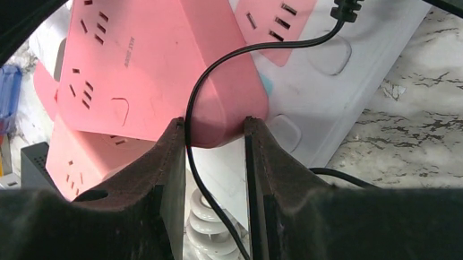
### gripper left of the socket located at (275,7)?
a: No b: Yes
b

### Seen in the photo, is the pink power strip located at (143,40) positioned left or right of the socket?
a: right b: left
b

